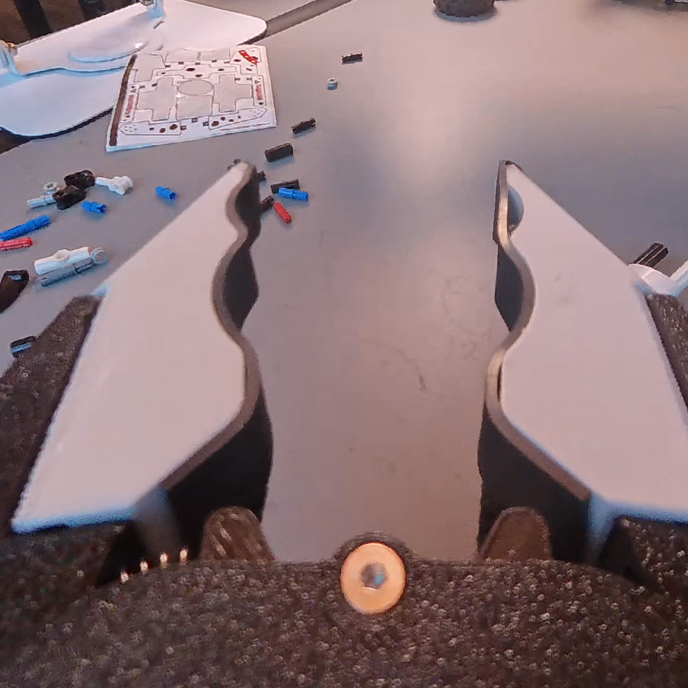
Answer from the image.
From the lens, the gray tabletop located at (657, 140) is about 29.7cm away.
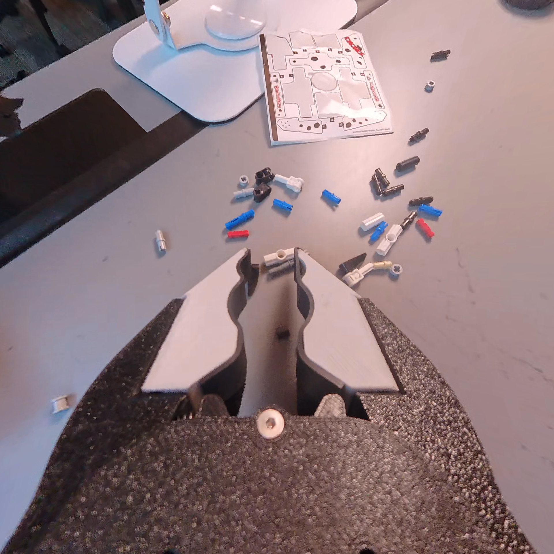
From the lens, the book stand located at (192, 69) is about 22.5cm away.
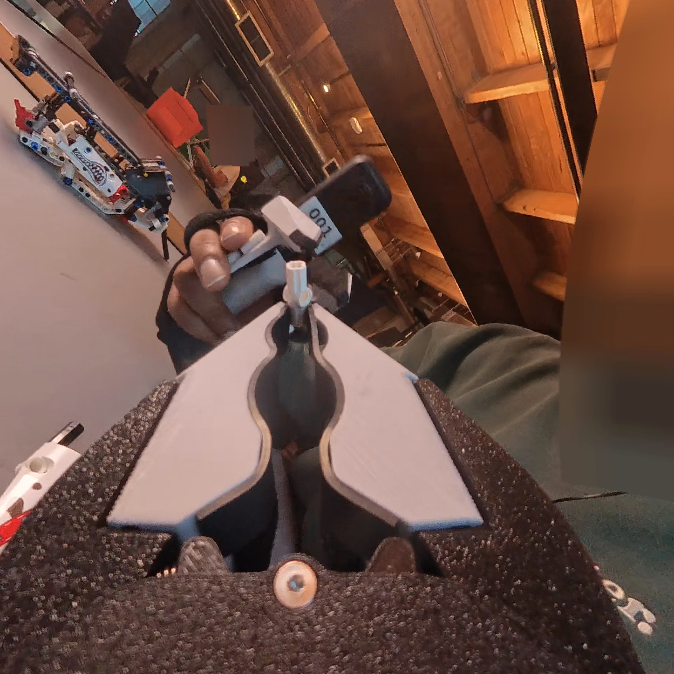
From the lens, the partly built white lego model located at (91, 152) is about 37.5cm away.
